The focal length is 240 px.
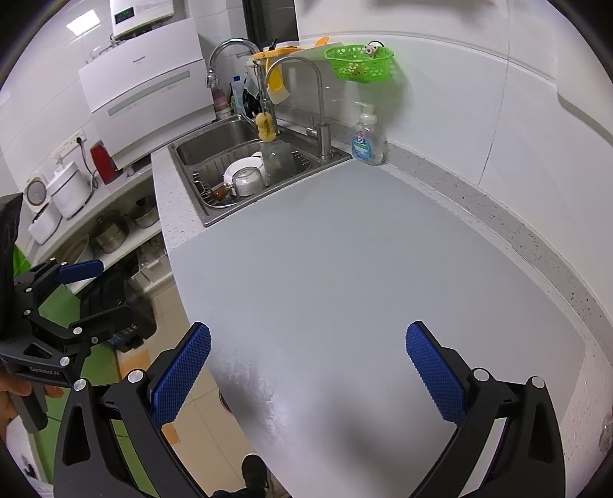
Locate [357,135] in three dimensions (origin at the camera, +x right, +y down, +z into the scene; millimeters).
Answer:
(114, -297, 497)

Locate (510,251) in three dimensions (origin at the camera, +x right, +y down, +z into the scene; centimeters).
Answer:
(38.6, -1.7, 33.0)

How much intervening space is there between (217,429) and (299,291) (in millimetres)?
991

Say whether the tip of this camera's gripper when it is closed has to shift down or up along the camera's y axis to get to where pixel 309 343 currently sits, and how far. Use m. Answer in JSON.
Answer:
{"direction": "down", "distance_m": 0.067}

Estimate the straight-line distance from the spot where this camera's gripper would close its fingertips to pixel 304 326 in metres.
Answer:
0.174

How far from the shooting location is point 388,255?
0.355 meters

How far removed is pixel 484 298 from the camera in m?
0.286

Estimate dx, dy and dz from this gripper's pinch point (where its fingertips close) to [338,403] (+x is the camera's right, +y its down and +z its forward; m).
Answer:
(0.032, 0.126, 0.101)

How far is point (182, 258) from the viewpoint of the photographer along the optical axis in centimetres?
39.1

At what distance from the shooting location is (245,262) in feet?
1.219

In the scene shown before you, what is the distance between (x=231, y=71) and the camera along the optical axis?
854mm

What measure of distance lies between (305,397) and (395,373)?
0.110 meters

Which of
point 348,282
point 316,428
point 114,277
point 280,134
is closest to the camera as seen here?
point 316,428

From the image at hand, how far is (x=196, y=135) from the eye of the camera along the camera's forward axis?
34.43 inches

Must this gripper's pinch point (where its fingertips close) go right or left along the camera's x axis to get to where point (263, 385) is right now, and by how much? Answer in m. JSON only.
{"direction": "left", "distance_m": 0.056}

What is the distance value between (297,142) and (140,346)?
1.419 metres

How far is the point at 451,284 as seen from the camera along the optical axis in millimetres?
310

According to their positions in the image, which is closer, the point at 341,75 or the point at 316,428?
the point at 316,428

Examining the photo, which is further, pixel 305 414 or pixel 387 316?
pixel 387 316

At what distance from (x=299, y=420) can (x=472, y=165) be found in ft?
1.658

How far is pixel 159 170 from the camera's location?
67.6 cm

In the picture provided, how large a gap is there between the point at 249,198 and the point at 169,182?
1.118 ft

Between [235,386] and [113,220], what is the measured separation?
1.357 m

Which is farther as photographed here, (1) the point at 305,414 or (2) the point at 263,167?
(2) the point at 263,167

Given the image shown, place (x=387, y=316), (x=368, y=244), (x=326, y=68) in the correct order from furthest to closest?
1. (x=326, y=68)
2. (x=368, y=244)
3. (x=387, y=316)

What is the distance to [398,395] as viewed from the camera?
22.7cm

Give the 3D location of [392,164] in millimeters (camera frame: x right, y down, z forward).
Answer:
(203, -234, 519)
